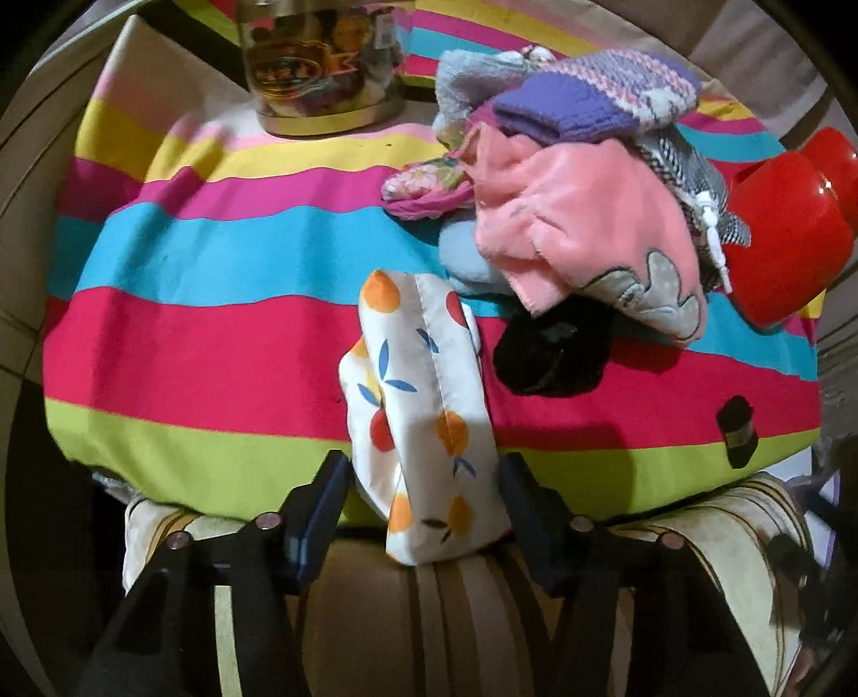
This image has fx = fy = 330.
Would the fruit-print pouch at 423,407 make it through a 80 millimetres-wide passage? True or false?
true
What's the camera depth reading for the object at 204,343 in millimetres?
It's 126 millimetres away.
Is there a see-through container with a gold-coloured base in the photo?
Yes, a see-through container with a gold-coloured base stands near the top of the photo.
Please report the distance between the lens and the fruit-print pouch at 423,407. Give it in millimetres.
Approximately 105 millimetres.
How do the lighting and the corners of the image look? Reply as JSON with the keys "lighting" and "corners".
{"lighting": "uneven, brighter in the middle", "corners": "dark"}
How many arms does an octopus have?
An octopus has eight arms.
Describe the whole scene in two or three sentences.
A cloth with bright, multicoloured stripes covers a surface, and a pile of small fabric items sits on it beside a shiny red object. A white cloth item printed with fruit lies nearer the camera, between two dark gripper jaws, and a clear jar stands at the back. Striped beige and brown fabric shows at the bottom.
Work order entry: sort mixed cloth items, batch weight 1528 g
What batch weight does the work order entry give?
1528 g
